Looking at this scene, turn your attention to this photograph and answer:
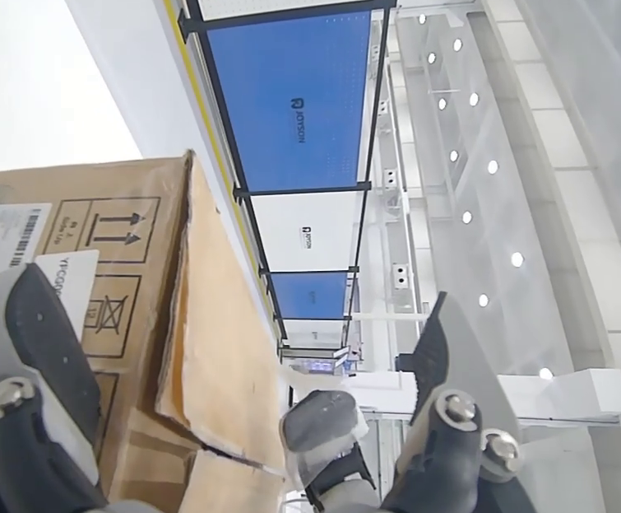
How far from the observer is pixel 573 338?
4.826 metres

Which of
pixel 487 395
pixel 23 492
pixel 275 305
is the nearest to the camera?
pixel 23 492

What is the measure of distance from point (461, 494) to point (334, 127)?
293.0 centimetres

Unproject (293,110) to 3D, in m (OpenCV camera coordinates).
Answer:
(-0.117, -0.983, 2.722)

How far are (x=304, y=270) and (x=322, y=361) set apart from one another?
2487mm

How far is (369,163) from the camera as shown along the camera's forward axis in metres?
3.172

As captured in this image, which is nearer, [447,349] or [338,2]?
[447,349]

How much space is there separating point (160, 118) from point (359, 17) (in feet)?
3.952

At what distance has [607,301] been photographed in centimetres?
448.1

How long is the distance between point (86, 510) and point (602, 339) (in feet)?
17.829

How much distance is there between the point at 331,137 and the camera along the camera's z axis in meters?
2.914

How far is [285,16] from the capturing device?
7.260ft

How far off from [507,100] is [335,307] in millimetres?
3897

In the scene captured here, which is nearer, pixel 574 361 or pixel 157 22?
pixel 157 22

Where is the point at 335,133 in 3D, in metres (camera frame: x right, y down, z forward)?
(0.170, -0.864, 2.892)

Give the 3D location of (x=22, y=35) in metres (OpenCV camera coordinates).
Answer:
(-0.209, -0.164, 0.259)

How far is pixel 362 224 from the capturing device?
3.771m

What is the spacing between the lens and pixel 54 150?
292mm

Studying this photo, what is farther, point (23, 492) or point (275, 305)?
point (275, 305)

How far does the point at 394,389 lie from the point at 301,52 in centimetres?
468.8

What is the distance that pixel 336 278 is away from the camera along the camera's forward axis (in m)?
4.285

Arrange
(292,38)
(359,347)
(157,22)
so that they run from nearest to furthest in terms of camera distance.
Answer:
(157,22)
(292,38)
(359,347)

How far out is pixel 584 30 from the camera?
4.982 m
